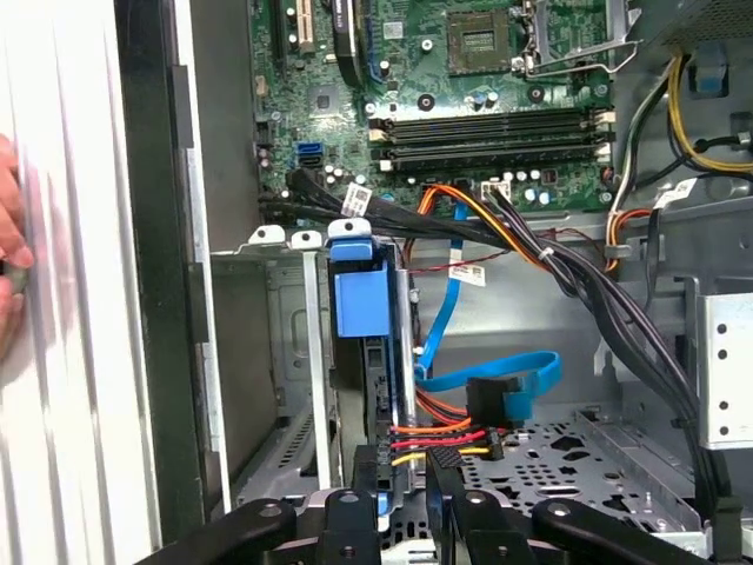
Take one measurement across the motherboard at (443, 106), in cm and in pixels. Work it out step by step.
True size ≈ 24.5 cm
Endpoints: (255, 106), (611, 106)
Apparent size = 611 − 255 = 356 px
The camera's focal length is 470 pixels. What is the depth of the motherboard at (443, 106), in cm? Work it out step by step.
Distance from the camera = focal length × true size ÷ apparent size = 470 × 24.5 ÷ 356 = 32.3 cm
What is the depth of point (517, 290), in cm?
34.5
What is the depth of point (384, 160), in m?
0.305
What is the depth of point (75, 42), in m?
0.355
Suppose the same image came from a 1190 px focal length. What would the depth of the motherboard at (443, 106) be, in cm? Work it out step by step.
Distance from the camera = focal length × true size ÷ apparent size = 1190 × 24.5 ÷ 356 = 81.9 cm
